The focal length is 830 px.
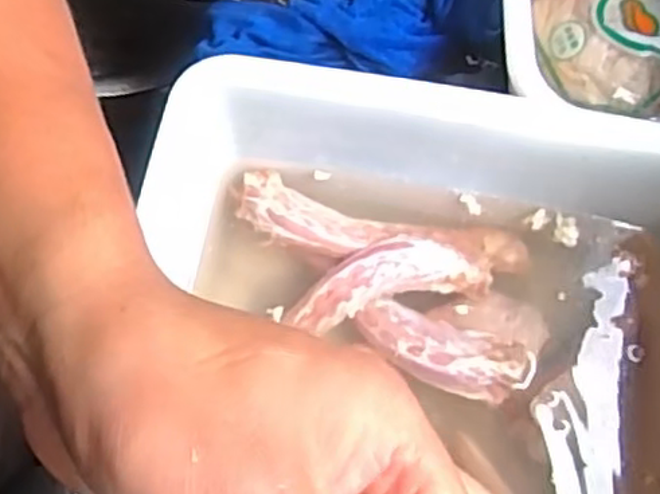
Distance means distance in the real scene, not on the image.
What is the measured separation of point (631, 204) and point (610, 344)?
94 mm

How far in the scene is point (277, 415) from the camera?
0.635 ft

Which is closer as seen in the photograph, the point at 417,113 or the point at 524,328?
the point at 417,113

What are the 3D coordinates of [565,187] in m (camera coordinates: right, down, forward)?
(0.158, -0.042, 0.577)

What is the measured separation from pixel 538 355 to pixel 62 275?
1.411 feet

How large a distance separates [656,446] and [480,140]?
0.223 metres

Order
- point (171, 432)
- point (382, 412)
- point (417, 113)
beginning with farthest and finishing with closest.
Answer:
point (417, 113) → point (382, 412) → point (171, 432)

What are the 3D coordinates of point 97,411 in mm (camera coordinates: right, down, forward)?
(-53, 38, 191)

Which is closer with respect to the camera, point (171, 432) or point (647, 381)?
point (171, 432)

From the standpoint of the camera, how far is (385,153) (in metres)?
0.582

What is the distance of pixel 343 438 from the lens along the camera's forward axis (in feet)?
0.666

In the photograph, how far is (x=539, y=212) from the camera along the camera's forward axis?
23.51 inches

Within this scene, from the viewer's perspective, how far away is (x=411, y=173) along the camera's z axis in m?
0.594

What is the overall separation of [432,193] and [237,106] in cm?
15.4

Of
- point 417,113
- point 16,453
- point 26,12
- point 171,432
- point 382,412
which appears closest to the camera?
point 171,432

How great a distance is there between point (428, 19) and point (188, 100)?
22.5cm

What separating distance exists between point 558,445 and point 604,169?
17.7 centimetres

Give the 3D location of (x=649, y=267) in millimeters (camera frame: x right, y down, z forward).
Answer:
(215, 12, 588)

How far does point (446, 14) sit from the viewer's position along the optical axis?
0.660 m

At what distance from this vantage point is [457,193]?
59.9 cm

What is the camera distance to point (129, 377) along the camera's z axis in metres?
0.192

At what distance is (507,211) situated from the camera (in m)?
0.602

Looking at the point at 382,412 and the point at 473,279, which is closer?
the point at 382,412
